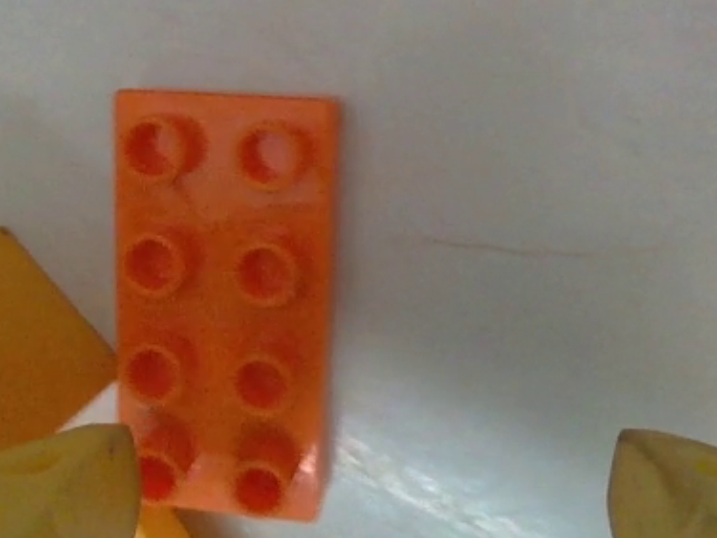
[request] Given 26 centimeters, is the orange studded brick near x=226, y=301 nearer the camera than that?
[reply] yes
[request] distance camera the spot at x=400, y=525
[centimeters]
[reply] Maybe 12.6 centimeters.
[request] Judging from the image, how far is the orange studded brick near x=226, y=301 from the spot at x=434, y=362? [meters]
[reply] They're about 0.033 meters apart.
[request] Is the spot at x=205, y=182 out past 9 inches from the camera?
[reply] no
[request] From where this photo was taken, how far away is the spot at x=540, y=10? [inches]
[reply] The depth is 4.1 inches.
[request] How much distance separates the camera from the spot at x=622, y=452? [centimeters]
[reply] Looks like 9.3 centimeters.
